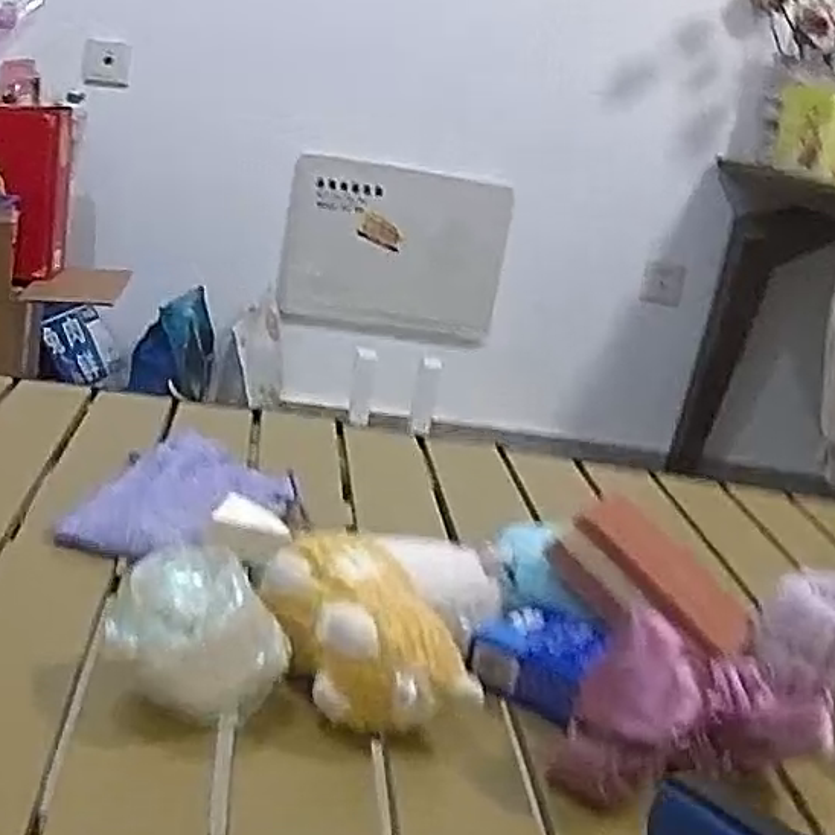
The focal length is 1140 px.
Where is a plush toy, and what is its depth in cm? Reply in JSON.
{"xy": [377, 654], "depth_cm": 43.2}
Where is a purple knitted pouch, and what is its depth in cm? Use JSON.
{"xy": [165, 495], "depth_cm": 61.5}
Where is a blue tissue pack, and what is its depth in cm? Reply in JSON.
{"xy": [529, 654], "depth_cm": 48.6}
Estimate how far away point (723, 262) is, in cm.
229.8
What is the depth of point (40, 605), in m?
0.516
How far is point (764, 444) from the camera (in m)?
2.452
